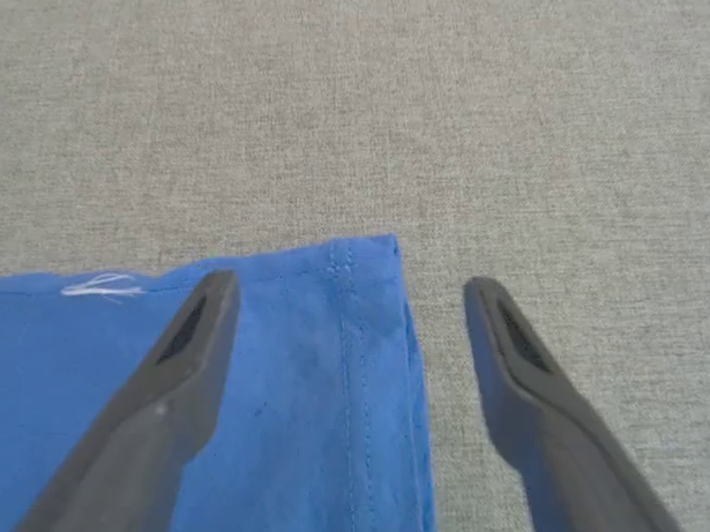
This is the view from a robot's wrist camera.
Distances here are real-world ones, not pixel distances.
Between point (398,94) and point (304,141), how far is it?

4 cm

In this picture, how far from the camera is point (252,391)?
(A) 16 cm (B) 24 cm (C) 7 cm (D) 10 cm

A

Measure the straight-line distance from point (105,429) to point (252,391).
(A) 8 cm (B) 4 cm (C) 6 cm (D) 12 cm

A

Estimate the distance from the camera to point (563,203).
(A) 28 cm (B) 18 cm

B

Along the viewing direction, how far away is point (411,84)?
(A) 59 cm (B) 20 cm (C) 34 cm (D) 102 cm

B

